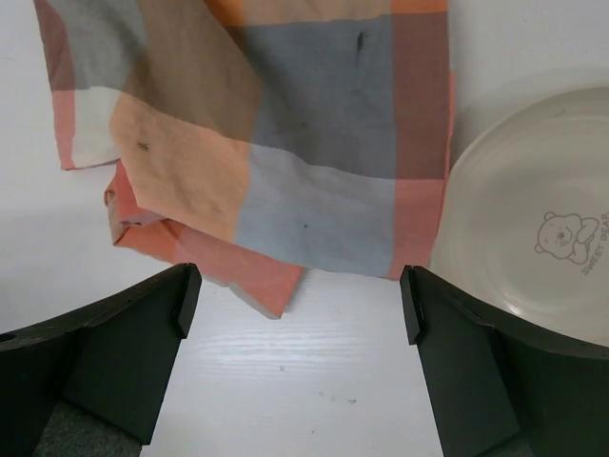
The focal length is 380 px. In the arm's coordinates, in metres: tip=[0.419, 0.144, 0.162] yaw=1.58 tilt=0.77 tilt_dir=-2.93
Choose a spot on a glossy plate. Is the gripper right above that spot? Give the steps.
Glossy plate: at (514, 190)
Where the gripper would land: (336, 235)
Offset right in the picture: about 0.120 m
Offset up in the picture: about 0.031 m
Picture right, in the arm's axes = (cos(yaw), sin(yaw)) = (cos(1.58), sin(1.58)) = (-0.009, 1.000)
Picture up, in the arm's axes = (-sin(yaw), cos(yaw)) = (-1.000, -0.009)
Move = offset right * picture right + offset up * picture up = 0.120 * (-0.009, 1.000) + 0.031 * (-1.000, -0.009) = (-0.032, 0.120) m
New position = tip + move = (0.419, 0.144) + (-0.032, 0.120) = (0.387, 0.264) m
Distance to move = sqrt((-0.032)^2 + 0.120^2) = 0.124 m
Lined up (within 0.02 m)? 0.124 >= 0.02, so no
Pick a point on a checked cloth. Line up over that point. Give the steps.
Checked cloth: at (285, 124)
Where the gripper would land: (336, 235)
Offset right in the picture: about -0.038 m
Offset up in the picture: about 0.077 m
Picture right, in the arm's axes = (cos(yaw), sin(yaw)) = (cos(1.58), sin(1.58)) = (-0.009, 1.000)
Picture up, in the arm's axes = (-sin(yaw), cos(yaw)) = (-1.000, -0.009)
Move = offset right * picture right + offset up * picture up = -0.038 * (-0.009, 1.000) + 0.077 * (-1.000, -0.009) = (-0.077, -0.039) m
New position = tip + move = (0.419, 0.144) + (-0.077, -0.039) = (0.342, 0.105) m
Distance to move = sqrt((-0.077)^2 + (-0.039)^2) = 0.086 m
Already lined up (within 0.02 m)? 0.086 >= 0.02, so no
